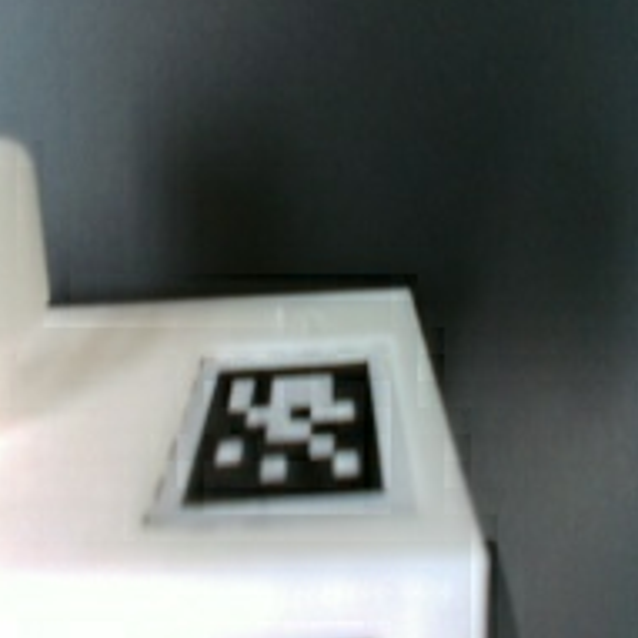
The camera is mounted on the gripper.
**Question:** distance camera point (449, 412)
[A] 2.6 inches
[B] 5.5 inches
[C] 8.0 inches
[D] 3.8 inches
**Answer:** D

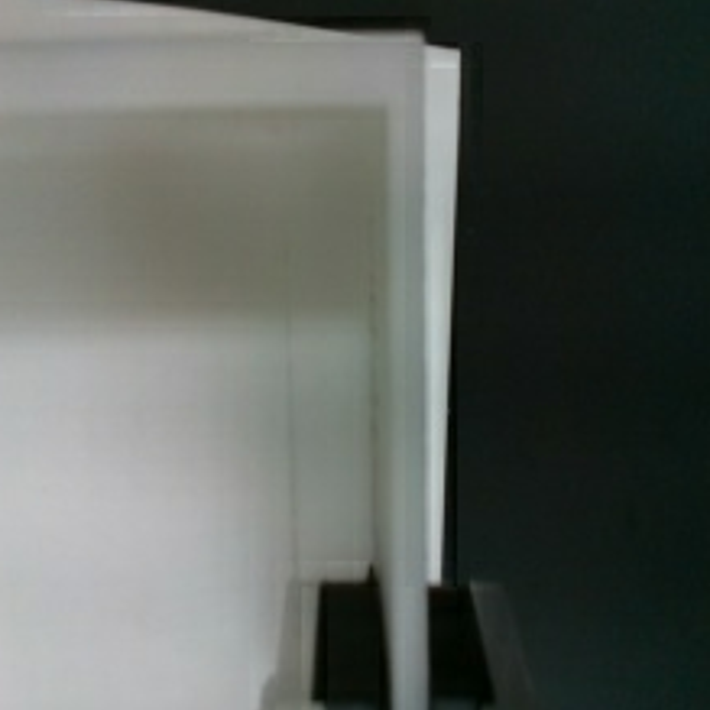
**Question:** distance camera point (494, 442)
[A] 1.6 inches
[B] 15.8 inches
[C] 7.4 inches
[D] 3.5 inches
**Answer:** C

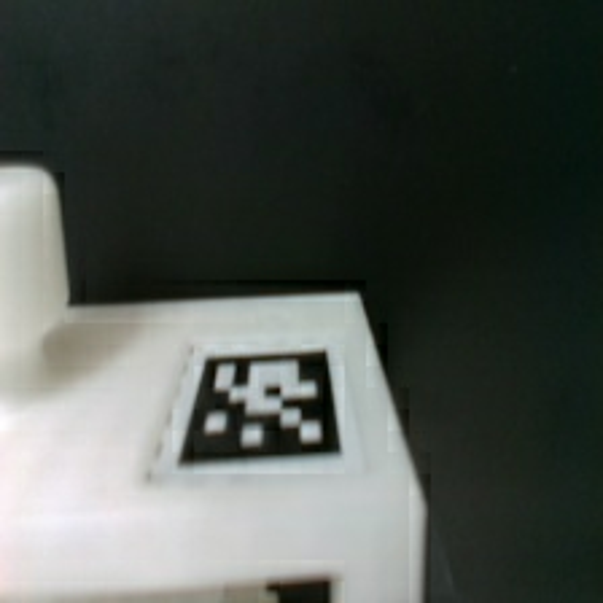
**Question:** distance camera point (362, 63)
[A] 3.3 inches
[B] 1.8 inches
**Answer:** A

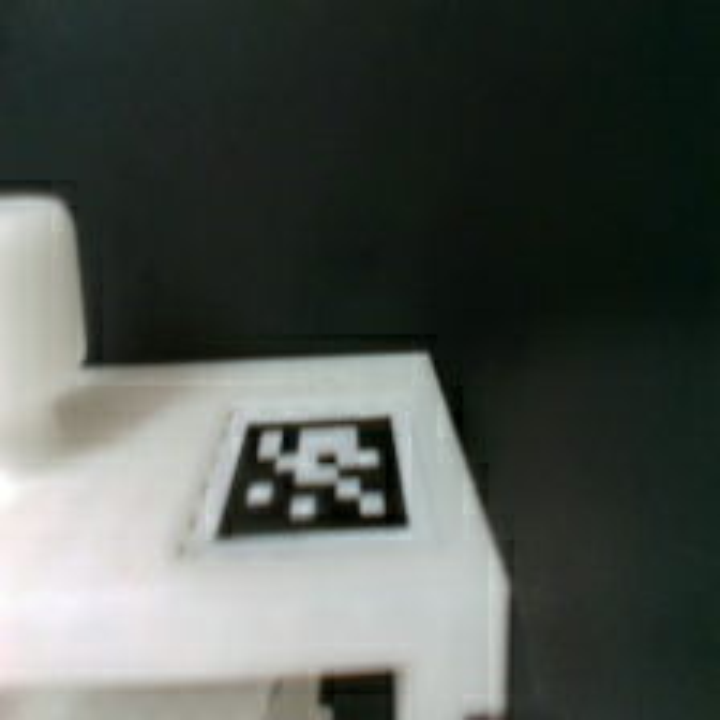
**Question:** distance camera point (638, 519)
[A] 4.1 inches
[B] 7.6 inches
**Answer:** A

